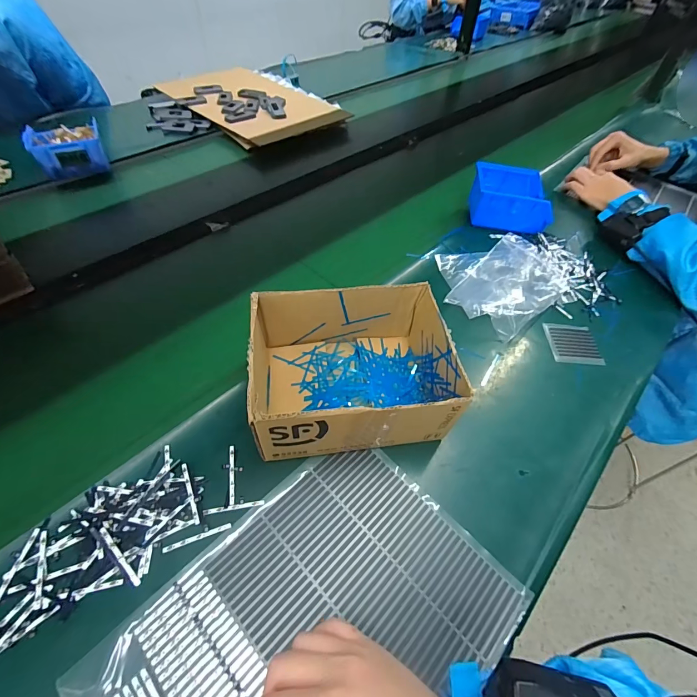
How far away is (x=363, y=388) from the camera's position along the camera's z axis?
16.66 inches

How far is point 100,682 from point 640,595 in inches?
49.54

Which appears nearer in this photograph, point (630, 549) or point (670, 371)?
point (670, 371)

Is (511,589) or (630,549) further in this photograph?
(630,549)

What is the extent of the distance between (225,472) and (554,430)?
37.8 centimetres

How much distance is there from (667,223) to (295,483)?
699 millimetres

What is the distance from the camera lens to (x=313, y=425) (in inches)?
12.46

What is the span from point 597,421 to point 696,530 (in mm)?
1084

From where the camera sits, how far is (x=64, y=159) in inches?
27.10

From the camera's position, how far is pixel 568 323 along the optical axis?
1.768ft

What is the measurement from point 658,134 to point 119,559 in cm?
166.1

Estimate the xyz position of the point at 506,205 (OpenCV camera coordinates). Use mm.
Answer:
(278, -252, 634)

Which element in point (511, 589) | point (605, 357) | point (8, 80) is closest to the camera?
point (511, 589)

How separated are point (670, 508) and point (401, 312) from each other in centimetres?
127.7

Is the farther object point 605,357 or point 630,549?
point 630,549

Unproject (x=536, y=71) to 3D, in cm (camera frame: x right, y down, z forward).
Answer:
(107.5, -158.5, 206.2)

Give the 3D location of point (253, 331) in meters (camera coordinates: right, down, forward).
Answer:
(-0.092, -0.016, 0.349)

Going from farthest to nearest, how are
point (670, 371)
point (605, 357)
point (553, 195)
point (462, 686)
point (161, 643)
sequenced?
point (553, 195), point (670, 371), point (605, 357), point (161, 643), point (462, 686)

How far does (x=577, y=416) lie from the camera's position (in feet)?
1.46

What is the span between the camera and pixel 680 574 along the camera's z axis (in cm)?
100.3

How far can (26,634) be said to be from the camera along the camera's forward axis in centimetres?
28.2

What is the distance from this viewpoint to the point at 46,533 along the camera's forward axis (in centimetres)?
32.0

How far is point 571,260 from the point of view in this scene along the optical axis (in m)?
0.62
